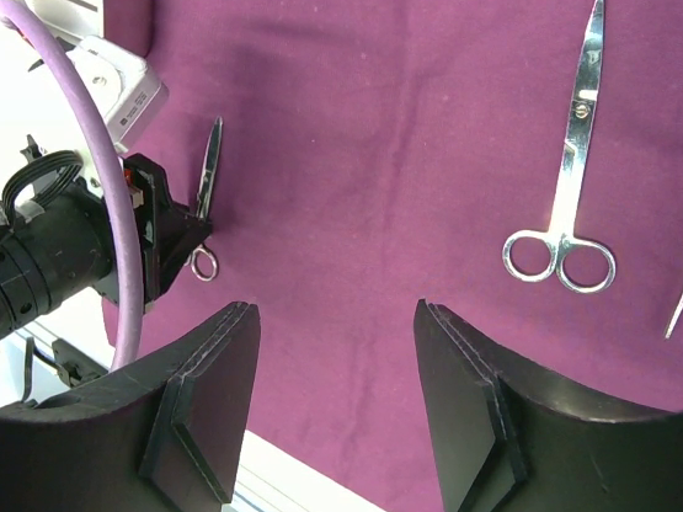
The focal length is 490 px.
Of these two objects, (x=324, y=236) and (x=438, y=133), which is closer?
(x=438, y=133)

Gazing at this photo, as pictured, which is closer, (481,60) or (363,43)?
(481,60)

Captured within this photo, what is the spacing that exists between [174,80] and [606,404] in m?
0.33

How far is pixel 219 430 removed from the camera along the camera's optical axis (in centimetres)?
10.6

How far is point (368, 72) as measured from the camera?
256 millimetres

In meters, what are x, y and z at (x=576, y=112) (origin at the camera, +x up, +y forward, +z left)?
(0.064, 0.213, -0.104)

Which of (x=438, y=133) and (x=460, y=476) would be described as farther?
(x=438, y=133)

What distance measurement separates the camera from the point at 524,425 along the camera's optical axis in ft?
0.21

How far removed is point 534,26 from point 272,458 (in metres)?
0.40

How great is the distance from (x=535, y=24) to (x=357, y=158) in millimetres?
113

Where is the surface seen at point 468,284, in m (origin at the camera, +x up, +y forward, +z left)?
(-0.016, 0.274, -0.071)

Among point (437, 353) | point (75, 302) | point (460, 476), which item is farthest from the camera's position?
point (75, 302)

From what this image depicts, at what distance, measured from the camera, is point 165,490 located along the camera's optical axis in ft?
0.24

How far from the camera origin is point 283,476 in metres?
0.45

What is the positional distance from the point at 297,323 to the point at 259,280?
43 millimetres

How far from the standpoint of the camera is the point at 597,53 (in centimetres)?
20.1

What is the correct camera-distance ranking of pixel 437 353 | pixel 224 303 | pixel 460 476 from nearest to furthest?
pixel 460 476 → pixel 437 353 → pixel 224 303

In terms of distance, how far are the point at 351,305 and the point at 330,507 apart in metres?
0.22

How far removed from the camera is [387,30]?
24.2cm

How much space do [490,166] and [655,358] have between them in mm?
123

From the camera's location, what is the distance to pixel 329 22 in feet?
0.84

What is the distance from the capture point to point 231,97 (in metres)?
0.31

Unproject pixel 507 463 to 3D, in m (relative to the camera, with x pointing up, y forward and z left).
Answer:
(-0.031, 0.072, -0.024)
